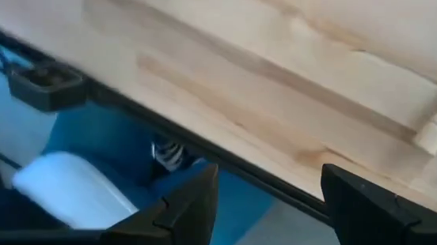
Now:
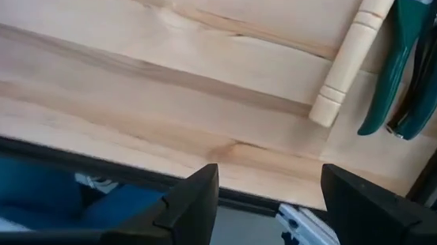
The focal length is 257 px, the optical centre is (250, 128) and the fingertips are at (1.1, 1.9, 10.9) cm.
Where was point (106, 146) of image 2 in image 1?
[209, 127]
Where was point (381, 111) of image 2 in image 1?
out of view
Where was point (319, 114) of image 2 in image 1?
[426, 141]
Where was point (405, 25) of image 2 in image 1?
out of view
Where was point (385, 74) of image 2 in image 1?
out of view
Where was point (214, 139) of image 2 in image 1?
[307, 142]
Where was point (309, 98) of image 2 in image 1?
[414, 122]
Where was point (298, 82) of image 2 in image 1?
[406, 105]
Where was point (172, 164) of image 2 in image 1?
[260, 155]
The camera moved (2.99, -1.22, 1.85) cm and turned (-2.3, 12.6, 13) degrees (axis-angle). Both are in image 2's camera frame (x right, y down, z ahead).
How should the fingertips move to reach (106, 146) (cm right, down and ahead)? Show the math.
Match in image 1: (209, 127)
Lens distortion: small
Without the rotation = (209, 127) rotated by (2.3, -12.6, -13) degrees = (148, 133)
Disparity in x = 148 − 106 = 42 px
Pixels from centre = 148 − 250 = -102 px
Depth = (focal length × move right − pixels from centre × move ahead) / disparity = (257 × 2.99 − (-102) × 1.85) / 42 = (768.43 − (-188.7)) / 42 = 957.13 / 42 = 22.8 cm
Right of the camera = (x − centre x) × depth / focal length = (106 − 250) × 22.8 / 257 = -12.8 cm
Down from the camera = (y − centre y) × depth / focal length = (146 − 128) × 22.8 / 257 = 1.6 cm
Offset = (right, down, depth) − fingertips = (-12.8, 1.6, 22.8) − (1.1, 1.9, 10.9) = (-13.9, -0.3, 11.9) cm
If I closed now, would that point be between the fingertips? no
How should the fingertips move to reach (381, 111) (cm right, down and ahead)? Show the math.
Match in image 1: out of view, so can't triangulate
Depth ≈ 18.1 cm
Right of the camera = (x − centre x) × depth / focal length = (381 − 250) × 18.1 / 257 = 9.2 cm
Down from the camera = (y − centre y) × depth / focal length = (111 − 128) × 18.1 / 257 = -1.2 cm
Offset = (right, down, depth) − fingertips = (9.2, -1.2, 18.1) − (1.1, 1.9, 10.9) = (8.1, -3.1, 7.2) cm
If I closed now, would that point be between the fingertips? no
